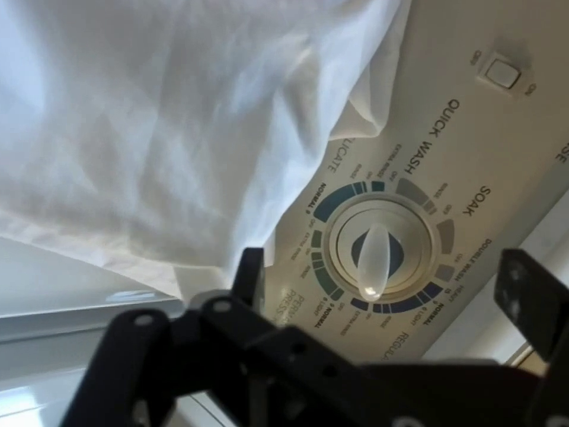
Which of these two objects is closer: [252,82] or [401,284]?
[252,82]

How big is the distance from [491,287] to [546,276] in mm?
136

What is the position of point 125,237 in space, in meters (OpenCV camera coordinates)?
(-0.055, 0.008, 0.151)

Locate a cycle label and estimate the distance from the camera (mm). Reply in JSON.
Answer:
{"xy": [341, 156], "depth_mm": 261}

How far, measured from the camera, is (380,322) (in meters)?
0.285

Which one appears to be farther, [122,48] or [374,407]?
[122,48]

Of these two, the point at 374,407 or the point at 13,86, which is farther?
the point at 13,86

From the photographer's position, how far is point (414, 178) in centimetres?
25.1

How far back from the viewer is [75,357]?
342 mm

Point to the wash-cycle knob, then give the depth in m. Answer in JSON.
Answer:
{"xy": [380, 250], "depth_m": 0.248}

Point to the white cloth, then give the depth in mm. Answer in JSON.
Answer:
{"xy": [170, 125], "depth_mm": 157}

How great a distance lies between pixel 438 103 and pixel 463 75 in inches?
0.73

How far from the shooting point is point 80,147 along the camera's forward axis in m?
0.147

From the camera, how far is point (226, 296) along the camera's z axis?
0.118 m

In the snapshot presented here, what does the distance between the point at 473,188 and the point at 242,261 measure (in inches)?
6.39

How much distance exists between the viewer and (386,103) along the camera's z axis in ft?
0.769

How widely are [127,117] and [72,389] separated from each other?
0.927 ft

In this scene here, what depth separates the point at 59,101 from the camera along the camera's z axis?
145 millimetres

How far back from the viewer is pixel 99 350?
97mm

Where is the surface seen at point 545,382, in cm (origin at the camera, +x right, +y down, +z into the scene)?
(4.7, 3.1, 7.7)
